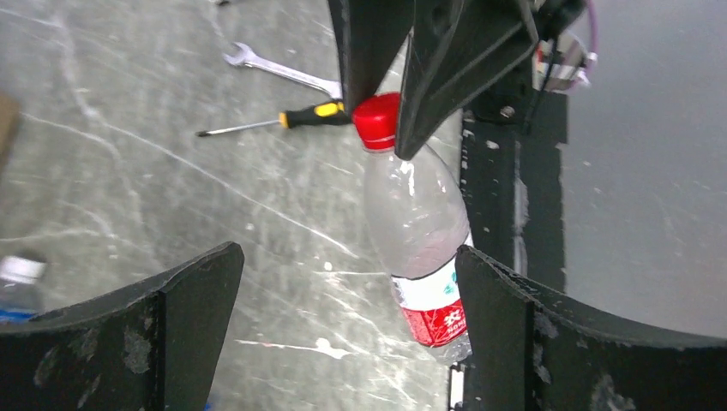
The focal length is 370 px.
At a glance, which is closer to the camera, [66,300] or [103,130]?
[66,300]

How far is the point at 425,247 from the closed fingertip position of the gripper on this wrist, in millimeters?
83

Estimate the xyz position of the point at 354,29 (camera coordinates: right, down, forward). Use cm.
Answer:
(-0.4, -8.1, 16.7)

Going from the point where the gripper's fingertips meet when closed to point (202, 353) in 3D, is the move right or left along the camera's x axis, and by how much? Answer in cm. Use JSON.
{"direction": "left", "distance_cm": 4.3}

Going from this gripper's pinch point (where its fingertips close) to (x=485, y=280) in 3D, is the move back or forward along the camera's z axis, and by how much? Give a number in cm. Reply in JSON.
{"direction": "back", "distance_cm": 3.6}

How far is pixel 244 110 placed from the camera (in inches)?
17.08

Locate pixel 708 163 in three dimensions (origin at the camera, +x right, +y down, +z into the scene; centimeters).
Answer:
(41.1, -5.3, 43.5)

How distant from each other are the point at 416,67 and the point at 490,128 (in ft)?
1.042

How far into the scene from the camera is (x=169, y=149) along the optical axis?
16.51 inches

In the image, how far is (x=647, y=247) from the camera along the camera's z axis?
407 millimetres

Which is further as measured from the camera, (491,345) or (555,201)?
(555,201)

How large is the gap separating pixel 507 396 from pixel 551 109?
429 mm

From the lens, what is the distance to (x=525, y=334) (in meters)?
0.086

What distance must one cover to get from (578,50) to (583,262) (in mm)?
260

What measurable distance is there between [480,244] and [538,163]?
12.0 cm

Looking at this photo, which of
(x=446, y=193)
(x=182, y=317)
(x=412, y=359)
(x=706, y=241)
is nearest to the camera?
(x=182, y=317)

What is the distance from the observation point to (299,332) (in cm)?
37.5

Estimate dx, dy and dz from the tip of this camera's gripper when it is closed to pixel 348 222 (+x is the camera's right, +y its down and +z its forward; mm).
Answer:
(-9, -2, 256)

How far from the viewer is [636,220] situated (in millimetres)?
414

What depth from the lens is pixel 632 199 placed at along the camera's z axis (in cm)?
41.9

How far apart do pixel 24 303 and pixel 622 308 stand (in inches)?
23.88

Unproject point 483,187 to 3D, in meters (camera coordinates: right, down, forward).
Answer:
(0.137, -0.023, 0.416)

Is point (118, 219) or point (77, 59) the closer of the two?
point (118, 219)

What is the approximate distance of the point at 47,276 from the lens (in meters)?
0.381

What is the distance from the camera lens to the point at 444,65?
0.502 ft

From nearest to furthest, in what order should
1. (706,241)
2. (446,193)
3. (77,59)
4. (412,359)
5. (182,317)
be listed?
(182,317) < (446,193) < (412,359) < (706,241) < (77,59)

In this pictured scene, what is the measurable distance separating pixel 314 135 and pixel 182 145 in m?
0.151
